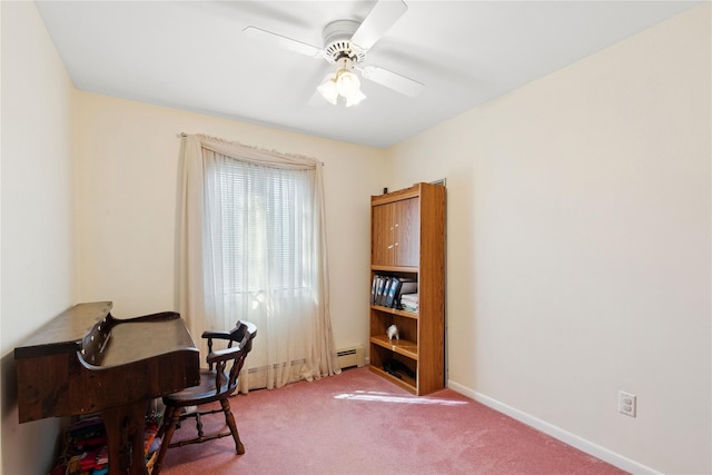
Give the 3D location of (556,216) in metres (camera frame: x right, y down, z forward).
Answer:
(1.32, -0.14, 2.20)

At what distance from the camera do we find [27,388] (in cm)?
124

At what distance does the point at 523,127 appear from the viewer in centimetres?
240

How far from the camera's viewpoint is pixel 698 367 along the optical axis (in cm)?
161

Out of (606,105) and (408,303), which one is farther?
(408,303)

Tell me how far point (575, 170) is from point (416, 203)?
1203mm

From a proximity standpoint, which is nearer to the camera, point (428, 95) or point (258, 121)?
point (428, 95)

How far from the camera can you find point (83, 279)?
2410 mm

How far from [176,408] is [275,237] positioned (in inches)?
63.8

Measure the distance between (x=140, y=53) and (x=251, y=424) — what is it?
2.50m

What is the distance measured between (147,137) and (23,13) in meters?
1.21

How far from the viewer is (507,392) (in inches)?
97.7

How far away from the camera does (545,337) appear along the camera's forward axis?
7.36 feet

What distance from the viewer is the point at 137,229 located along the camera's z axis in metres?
2.59

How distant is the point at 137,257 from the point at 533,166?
3010mm

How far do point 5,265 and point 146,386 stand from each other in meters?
0.70

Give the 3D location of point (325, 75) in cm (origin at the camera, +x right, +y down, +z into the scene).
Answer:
(-20, -108, 223)

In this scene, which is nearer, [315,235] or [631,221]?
[631,221]

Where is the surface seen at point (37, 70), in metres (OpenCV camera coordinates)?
(-1.55, -0.81, 1.62)

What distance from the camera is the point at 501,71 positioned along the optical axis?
2.20 m

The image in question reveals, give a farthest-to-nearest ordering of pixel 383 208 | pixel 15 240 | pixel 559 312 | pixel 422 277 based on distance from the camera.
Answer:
pixel 383 208
pixel 422 277
pixel 559 312
pixel 15 240

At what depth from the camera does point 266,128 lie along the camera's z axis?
3.16 meters

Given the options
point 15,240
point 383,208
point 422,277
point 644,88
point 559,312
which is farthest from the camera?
point 383,208
